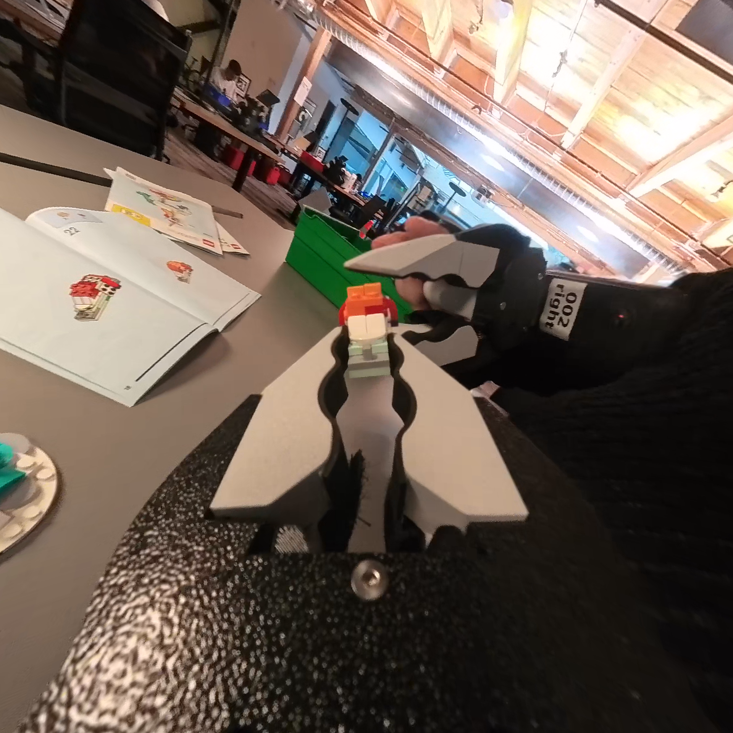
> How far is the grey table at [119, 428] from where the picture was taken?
The grey table at [119, 428] is at a depth of 17.8 cm.
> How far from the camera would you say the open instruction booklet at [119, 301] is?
The distance from the camera to the open instruction booklet at [119, 301] comes out to 22.8 cm.
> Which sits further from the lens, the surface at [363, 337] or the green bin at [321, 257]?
Out of the green bin at [321, 257] and the surface at [363, 337], the one further from the camera is the green bin at [321, 257].
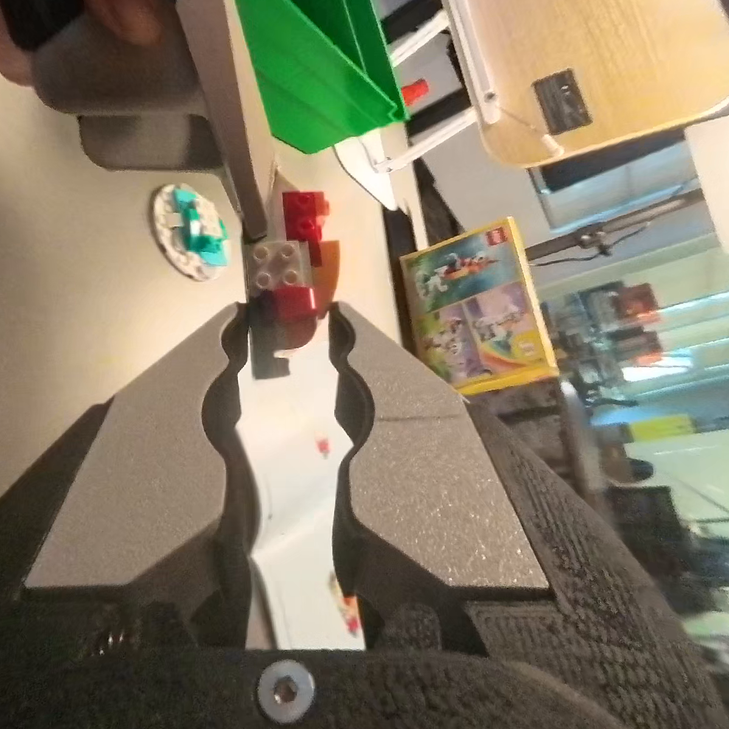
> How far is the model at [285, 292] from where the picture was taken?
The model at [285, 292] is at a depth of 13.3 cm.
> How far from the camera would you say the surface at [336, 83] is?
The distance from the camera to the surface at [336, 83] comes out to 37.2 cm.
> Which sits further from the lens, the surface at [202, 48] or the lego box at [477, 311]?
Out of the lego box at [477, 311] and the surface at [202, 48], the one further from the camera is the lego box at [477, 311].
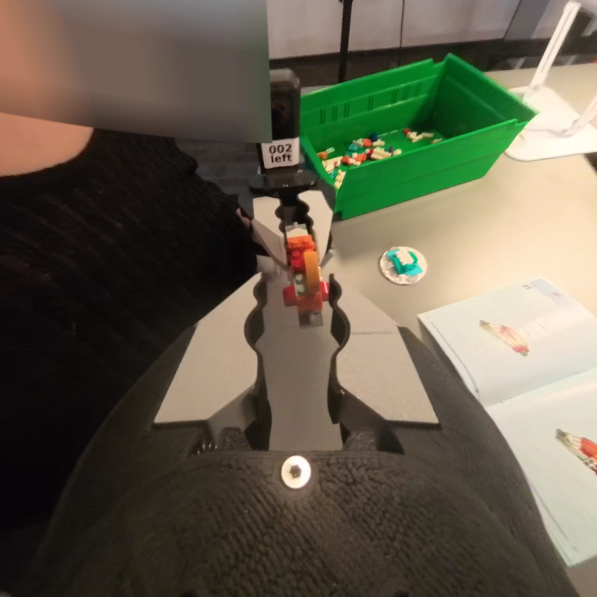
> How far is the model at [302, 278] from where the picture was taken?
The model at [302, 278] is at a depth of 15.7 cm.
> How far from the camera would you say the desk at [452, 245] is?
The distance from the camera to the desk at [452, 245] comes out to 37.5 cm.
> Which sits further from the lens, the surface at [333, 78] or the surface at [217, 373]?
Out of the surface at [217, 373] and the surface at [333, 78], the one further from the camera is the surface at [333, 78].
